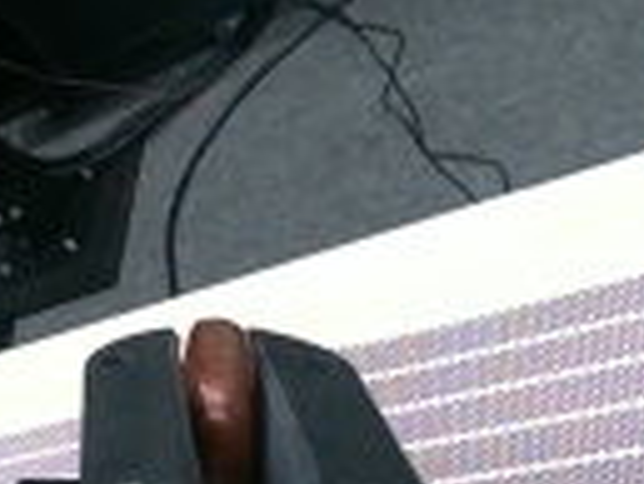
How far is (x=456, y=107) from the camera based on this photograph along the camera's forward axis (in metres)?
1.33

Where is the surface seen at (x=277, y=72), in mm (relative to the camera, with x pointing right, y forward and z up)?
(-68, 1532, 231)

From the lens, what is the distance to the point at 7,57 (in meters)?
1.60

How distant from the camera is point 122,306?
4.681 ft

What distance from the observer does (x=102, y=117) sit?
1.66m

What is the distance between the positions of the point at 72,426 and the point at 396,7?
1174 millimetres

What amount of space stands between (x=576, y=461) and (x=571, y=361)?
2.9cm

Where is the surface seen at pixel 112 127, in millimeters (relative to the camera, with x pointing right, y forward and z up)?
(-318, 1632, 174)

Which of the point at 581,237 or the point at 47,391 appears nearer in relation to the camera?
the point at 581,237

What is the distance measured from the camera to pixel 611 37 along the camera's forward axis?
4.165 feet

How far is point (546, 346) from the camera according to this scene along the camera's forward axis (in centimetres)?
30.7

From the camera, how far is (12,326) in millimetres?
1482

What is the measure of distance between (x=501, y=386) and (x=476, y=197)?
93.4cm

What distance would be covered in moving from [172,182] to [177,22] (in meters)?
0.24

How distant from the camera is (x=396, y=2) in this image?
4.896ft

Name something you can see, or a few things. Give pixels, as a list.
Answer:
- handle (222,396)
